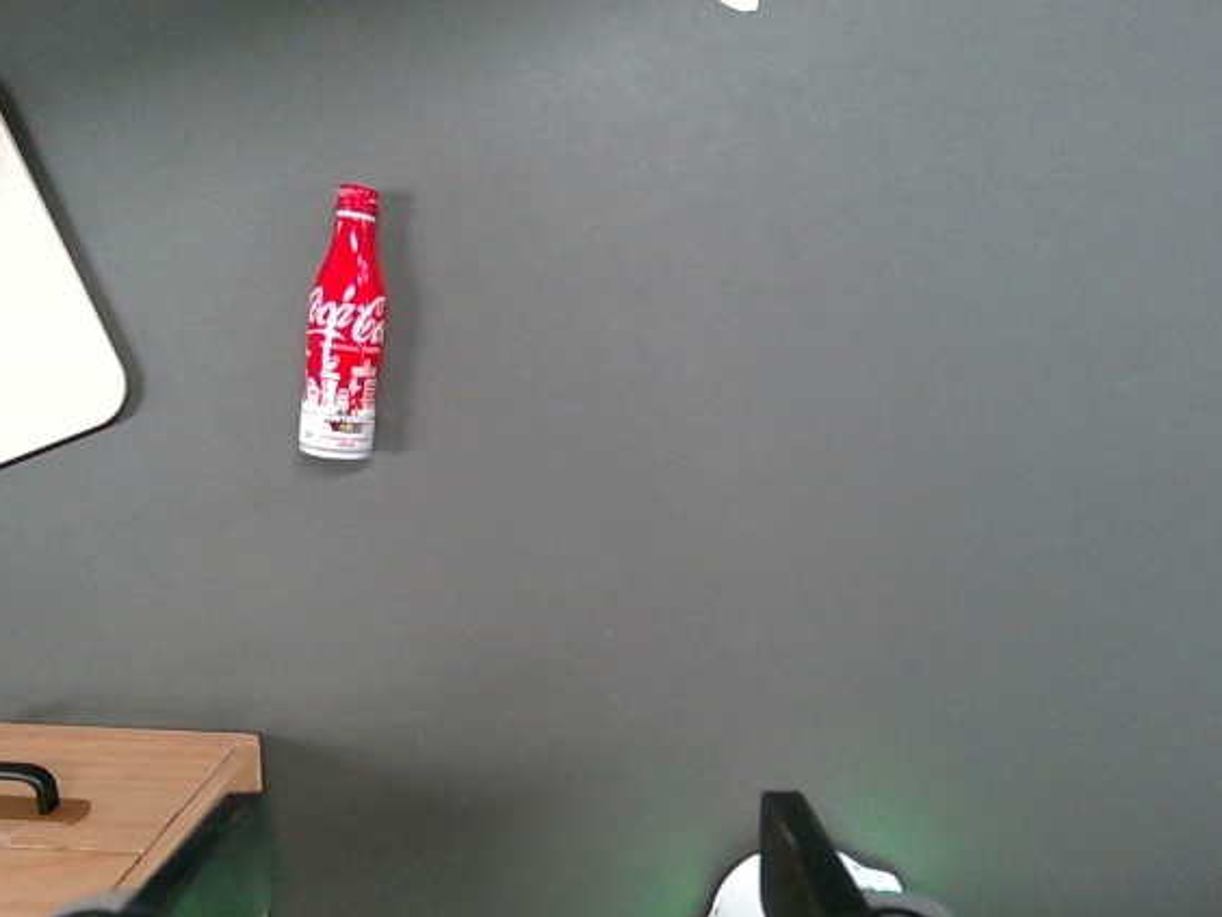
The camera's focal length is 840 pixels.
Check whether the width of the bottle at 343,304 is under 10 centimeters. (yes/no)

Yes

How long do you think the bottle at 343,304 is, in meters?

0.192 meters

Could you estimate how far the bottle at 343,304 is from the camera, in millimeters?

578 millimeters

